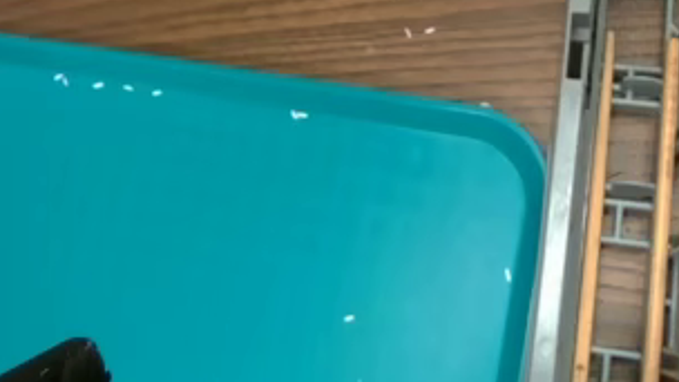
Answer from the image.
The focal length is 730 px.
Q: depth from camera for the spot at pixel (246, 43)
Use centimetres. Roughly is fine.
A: Depth: 45 cm.
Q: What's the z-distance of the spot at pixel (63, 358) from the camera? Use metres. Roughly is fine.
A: It's 0.09 m away.
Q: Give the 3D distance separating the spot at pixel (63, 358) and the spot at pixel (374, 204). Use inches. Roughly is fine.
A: I get 12 in.
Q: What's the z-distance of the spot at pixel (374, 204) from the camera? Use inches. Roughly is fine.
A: About 16 in from the camera.
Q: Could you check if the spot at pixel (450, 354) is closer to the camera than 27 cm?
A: no
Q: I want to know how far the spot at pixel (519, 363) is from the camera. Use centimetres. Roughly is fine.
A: It's 36 cm away.
